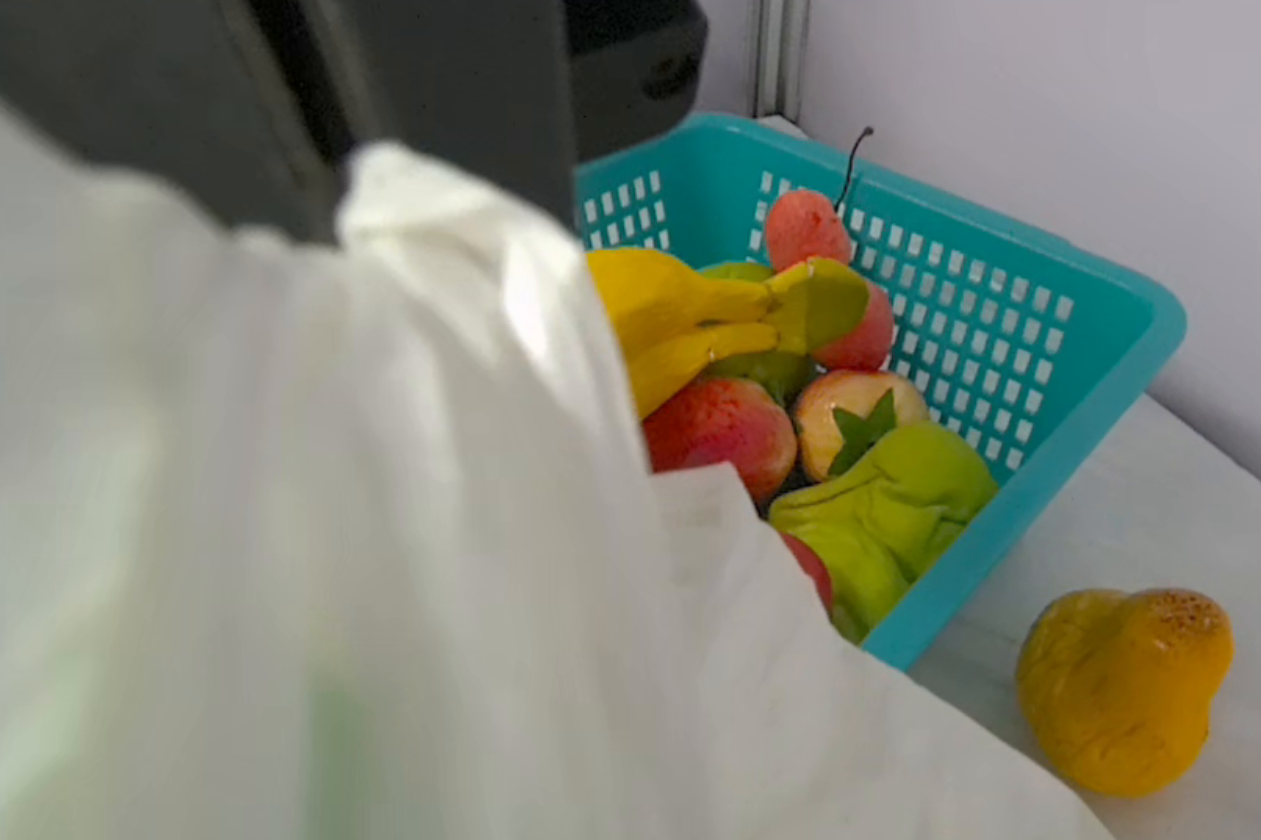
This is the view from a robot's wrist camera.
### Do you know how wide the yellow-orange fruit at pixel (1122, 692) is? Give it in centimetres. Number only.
6.4

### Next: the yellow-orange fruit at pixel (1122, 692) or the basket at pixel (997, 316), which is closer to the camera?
yellow-orange fruit

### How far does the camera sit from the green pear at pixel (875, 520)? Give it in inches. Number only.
15.3

